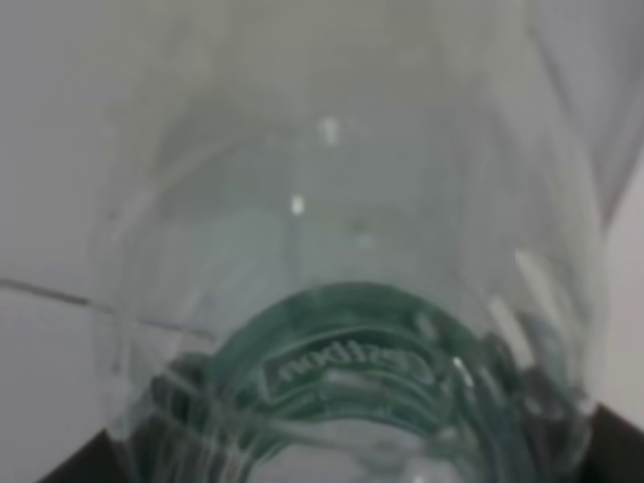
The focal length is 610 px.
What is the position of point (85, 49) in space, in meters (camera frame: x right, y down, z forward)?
(-0.084, -0.067, 0.219)

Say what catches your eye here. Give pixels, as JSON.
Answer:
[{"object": "small clear bottle", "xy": [343, 220]}]

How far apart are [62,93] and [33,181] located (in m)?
0.033

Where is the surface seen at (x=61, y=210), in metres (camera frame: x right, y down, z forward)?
(-0.092, -0.010, 0.220)

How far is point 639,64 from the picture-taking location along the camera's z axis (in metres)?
0.300

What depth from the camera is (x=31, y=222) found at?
0.217 m

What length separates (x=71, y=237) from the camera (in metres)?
0.222

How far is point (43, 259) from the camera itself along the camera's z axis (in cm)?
21.8

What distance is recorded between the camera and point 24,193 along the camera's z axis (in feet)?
0.712

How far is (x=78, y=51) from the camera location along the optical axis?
0.717ft

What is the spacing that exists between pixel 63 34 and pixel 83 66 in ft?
0.040

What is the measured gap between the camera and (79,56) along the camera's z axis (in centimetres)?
21.9

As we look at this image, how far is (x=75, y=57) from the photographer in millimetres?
218
